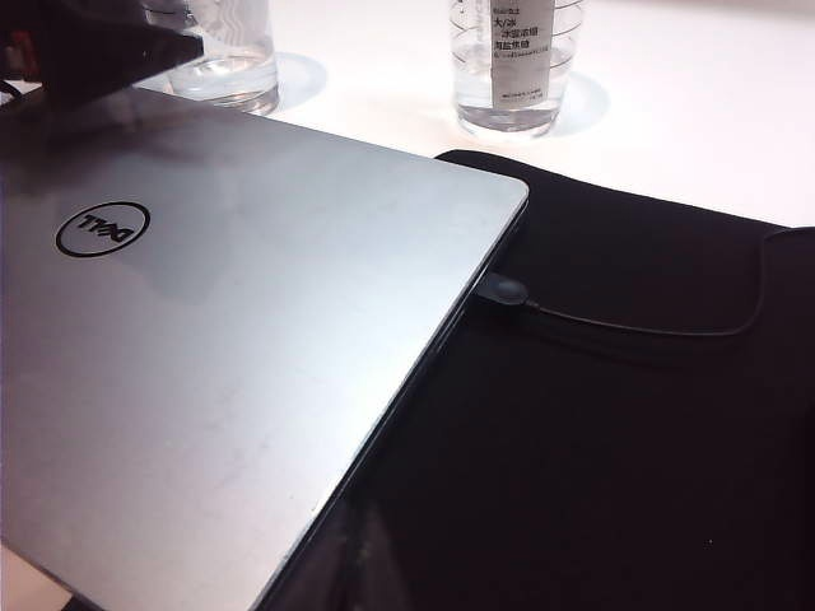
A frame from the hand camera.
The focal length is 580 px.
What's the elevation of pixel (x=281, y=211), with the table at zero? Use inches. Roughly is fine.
1 in.

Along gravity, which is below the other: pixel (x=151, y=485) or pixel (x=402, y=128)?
Pixel (x=402, y=128).

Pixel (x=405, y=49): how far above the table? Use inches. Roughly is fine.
0 in.

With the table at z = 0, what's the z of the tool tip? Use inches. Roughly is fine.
3 in.

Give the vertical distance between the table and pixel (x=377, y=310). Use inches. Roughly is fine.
1 in.

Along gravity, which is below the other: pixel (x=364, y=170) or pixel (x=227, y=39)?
Pixel (x=364, y=170).

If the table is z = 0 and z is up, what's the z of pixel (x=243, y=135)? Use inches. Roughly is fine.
1 in.

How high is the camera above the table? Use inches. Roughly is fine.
7 in.

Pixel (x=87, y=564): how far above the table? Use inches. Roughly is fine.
1 in.

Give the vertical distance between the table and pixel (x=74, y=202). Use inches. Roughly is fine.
1 in.

